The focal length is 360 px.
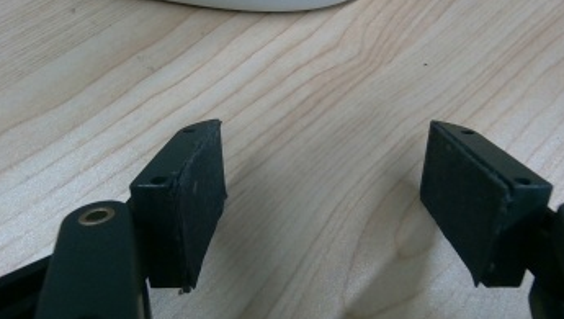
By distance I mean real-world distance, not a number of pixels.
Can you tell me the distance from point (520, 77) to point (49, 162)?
163 millimetres

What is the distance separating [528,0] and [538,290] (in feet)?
0.439

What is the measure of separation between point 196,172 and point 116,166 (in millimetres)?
50

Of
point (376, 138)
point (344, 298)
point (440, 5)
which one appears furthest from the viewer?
point (440, 5)

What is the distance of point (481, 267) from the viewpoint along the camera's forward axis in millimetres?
65

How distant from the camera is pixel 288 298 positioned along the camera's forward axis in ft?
0.311

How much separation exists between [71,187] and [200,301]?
0.178 ft

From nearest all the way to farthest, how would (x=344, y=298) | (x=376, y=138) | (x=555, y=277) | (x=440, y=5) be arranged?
(x=555, y=277), (x=344, y=298), (x=376, y=138), (x=440, y=5)

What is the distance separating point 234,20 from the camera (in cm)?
13.9

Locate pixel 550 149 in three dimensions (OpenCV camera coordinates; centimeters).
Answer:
(8.8, -0.3, 11.1)

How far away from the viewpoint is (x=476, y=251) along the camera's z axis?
6.7cm

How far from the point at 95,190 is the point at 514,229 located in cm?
11.0

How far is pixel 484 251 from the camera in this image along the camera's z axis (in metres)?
0.064

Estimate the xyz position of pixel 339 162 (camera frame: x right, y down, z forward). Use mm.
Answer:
(18, 1, 112)

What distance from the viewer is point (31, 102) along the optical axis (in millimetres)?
126

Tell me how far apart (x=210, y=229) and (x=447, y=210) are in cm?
5.6

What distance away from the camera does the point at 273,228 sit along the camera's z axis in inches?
4.08

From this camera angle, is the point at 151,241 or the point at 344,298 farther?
the point at 344,298

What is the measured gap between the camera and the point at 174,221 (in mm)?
69

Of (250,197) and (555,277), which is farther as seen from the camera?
(250,197)

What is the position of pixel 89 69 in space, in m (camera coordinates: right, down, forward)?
(-0.069, -0.032, 0.131)

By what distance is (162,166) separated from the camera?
0.073m

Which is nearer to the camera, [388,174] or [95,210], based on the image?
[95,210]
